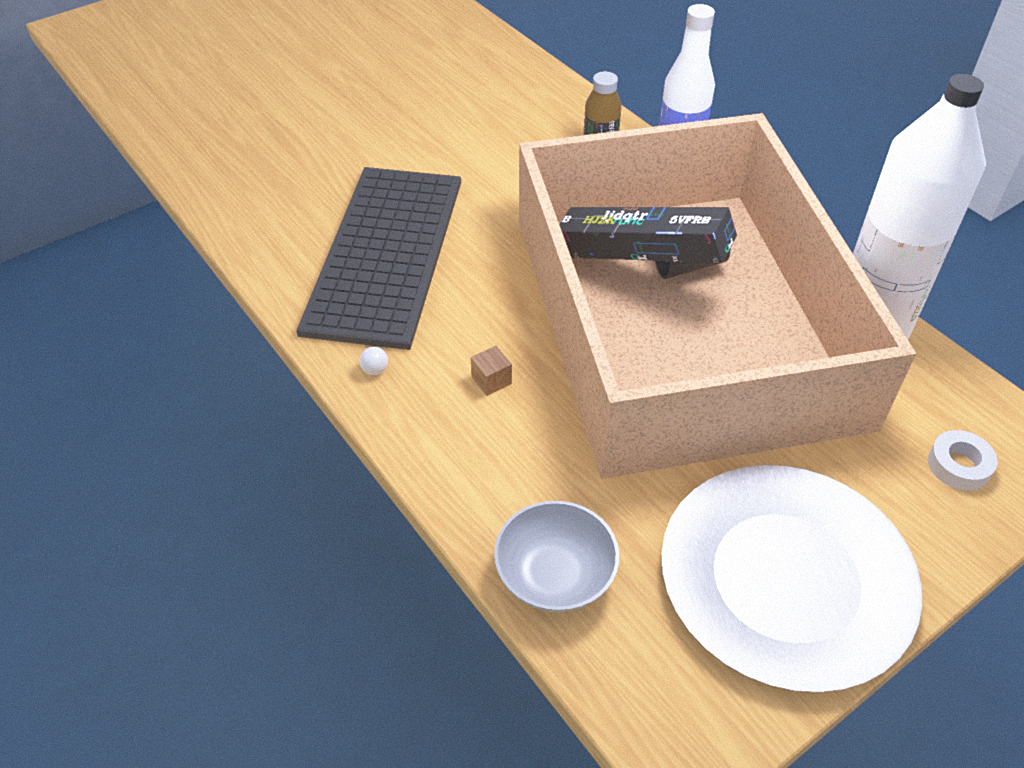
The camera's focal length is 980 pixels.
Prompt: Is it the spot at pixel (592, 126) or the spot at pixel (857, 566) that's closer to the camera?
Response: the spot at pixel (857, 566)

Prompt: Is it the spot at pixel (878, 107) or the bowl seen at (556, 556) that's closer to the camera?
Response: the bowl seen at (556, 556)

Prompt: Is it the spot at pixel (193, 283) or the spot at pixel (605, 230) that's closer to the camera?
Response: the spot at pixel (605, 230)

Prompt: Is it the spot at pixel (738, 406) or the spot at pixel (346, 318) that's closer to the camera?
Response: the spot at pixel (738, 406)

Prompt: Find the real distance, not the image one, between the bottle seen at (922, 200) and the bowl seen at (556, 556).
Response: 486 mm

